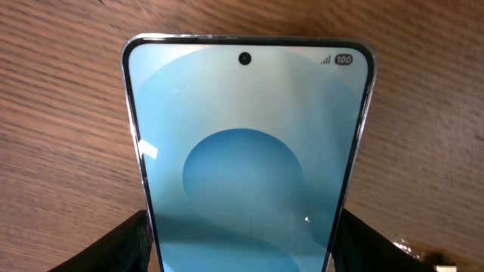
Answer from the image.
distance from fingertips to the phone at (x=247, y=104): 5.0 cm
